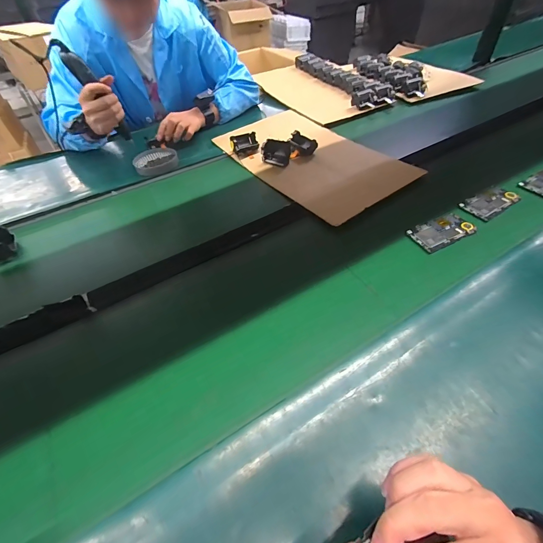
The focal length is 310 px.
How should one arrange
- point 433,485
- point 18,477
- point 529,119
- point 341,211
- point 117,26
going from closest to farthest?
point 433,485 < point 18,477 < point 341,211 < point 117,26 < point 529,119

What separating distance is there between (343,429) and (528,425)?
22.4 cm

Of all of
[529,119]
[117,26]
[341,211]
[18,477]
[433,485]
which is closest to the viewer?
[433,485]

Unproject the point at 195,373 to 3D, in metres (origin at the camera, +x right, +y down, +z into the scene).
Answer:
(-0.113, 0.151, 0.455)

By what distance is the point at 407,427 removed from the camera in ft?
1.214

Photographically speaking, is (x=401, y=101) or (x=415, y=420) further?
(x=401, y=101)

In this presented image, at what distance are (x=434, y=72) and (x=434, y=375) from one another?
115.9 cm

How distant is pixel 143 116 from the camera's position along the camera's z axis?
39.76 inches

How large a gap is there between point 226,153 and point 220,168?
0.058 metres

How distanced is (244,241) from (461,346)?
1.451 feet

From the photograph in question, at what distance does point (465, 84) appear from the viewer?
102.5 cm

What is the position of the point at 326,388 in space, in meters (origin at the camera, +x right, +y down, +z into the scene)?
(0.072, 0.152, 0.398)

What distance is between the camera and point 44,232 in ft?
2.207

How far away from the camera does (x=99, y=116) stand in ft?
2.289

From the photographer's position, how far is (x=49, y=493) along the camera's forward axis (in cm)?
35.8

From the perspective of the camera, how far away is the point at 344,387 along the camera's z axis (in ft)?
1.309

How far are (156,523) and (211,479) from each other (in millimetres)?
65

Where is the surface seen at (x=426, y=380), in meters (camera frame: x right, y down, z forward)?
(0.205, 0.144, 0.403)

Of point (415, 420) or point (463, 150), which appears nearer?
point (415, 420)

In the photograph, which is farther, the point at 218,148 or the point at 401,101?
the point at 401,101

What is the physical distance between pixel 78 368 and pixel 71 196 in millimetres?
459

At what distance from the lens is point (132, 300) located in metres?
0.606

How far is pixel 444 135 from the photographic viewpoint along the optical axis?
96.2 centimetres
